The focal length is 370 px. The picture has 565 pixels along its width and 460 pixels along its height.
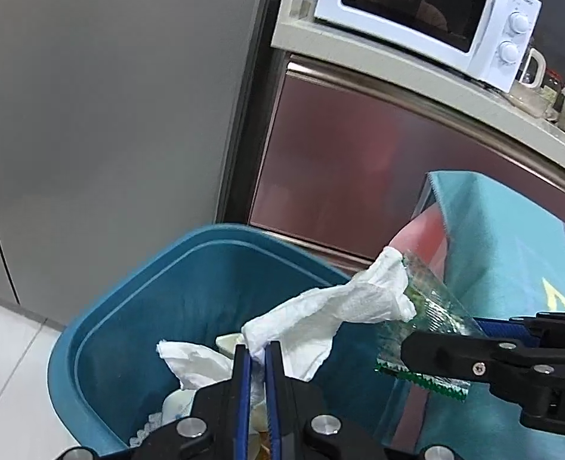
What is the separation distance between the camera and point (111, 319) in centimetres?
20.7

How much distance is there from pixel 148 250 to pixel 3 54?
0.438 m

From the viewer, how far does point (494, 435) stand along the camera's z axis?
0.129m

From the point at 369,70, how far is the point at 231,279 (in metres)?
0.373

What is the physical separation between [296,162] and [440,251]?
28.5cm

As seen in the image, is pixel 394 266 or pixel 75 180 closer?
pixel 394 266

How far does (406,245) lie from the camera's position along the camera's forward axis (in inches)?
19.02

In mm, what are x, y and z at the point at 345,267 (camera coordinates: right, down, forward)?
(121, 71, 697)

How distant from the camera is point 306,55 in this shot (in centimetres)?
49.8

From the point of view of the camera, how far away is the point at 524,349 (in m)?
0.106

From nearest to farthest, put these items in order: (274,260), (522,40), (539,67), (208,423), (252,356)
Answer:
(208,423)
(252,356)
(274,260)
(522,40)
(539,67)

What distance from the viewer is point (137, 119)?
476 mm

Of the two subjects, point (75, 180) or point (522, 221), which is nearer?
point (522, 221)

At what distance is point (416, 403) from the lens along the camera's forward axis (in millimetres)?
188

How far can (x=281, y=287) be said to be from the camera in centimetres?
28.7

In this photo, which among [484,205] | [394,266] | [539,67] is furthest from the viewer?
[539,67]

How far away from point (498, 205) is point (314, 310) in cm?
31.0

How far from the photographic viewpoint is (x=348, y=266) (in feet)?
2.279

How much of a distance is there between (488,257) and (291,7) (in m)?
0.439

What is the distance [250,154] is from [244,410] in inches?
21.86

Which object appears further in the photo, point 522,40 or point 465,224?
point 522,40

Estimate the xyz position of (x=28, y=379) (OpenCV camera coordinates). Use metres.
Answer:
(-0.629, 0.361, 0.698)

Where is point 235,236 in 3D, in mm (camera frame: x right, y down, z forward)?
(-36, 5, 283)
